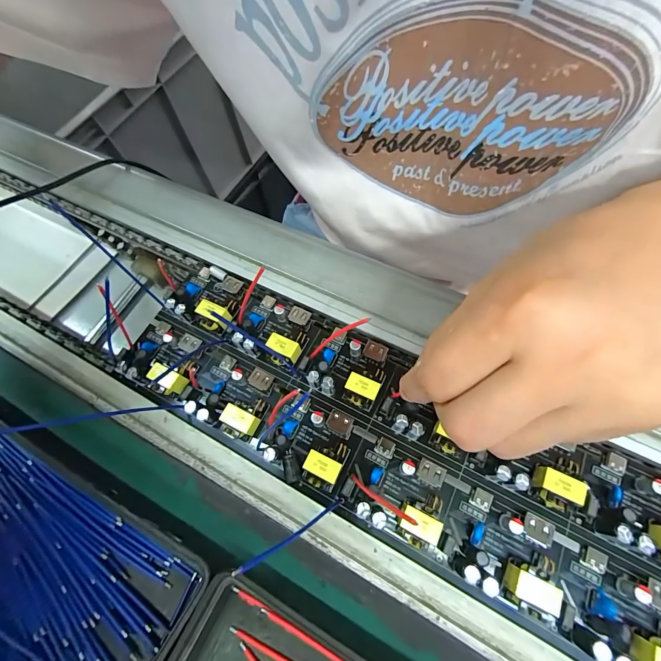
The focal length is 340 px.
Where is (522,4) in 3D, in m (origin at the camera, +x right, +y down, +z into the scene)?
(0.079, -0.135, 0.139)

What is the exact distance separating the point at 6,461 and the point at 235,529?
0.397 ft

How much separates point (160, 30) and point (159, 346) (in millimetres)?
236

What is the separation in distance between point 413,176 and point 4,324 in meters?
0.28

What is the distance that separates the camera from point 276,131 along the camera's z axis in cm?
22.5

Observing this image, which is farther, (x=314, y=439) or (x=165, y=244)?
(x=165, y=244)

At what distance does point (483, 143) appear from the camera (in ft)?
0.57

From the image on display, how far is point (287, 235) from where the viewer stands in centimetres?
22.8

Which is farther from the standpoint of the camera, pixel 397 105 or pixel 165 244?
pixel 165 244

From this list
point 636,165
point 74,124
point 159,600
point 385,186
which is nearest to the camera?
point 159,600

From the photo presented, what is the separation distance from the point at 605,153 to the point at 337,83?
0.475 feet

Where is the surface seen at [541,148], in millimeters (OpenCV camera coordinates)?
(105, -90, 167)

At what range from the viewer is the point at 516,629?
0.14 m

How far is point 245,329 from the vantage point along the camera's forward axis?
0.20 m

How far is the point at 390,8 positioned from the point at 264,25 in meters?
0.06

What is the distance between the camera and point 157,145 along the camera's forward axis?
55.1 centimetres

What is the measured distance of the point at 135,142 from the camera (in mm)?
515

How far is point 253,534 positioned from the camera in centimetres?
15.5

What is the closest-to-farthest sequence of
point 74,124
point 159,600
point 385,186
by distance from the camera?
1. point 159,600
2. point 385,186
3. point 74,124

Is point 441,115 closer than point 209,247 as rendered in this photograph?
Yes

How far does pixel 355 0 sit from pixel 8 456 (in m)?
0.28

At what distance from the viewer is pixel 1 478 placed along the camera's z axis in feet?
0.53

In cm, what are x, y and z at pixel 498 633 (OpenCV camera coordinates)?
(7.1, 12.9, 14.2)
